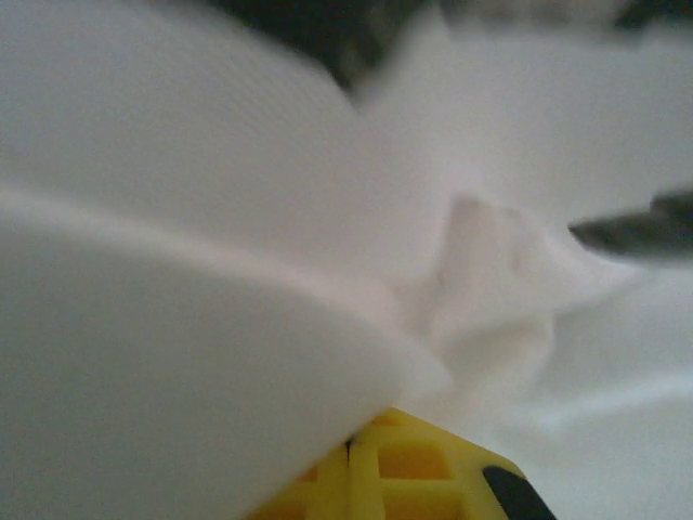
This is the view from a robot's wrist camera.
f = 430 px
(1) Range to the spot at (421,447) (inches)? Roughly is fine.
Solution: About 3 in.
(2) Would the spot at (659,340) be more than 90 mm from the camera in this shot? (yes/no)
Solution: Yes.
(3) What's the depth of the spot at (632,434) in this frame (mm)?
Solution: About 175 mm.
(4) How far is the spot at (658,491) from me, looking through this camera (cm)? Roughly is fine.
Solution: About 17 cm.
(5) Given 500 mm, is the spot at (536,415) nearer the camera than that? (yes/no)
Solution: Yes.
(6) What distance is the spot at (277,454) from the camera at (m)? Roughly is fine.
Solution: About 0.07 m.
